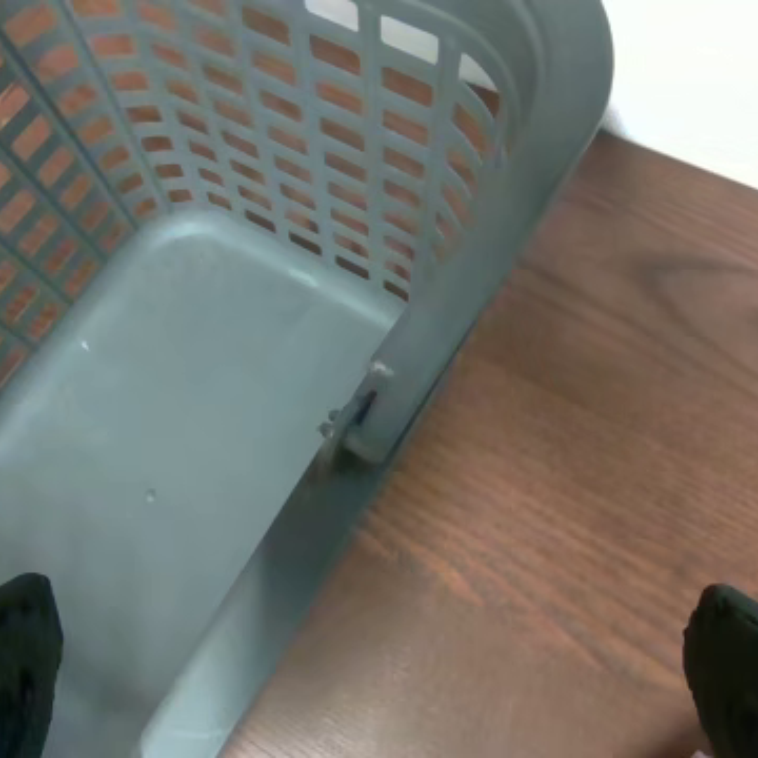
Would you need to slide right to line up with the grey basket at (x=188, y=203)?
No.
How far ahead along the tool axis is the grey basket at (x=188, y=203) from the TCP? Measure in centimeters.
About 38.9 centimeters.
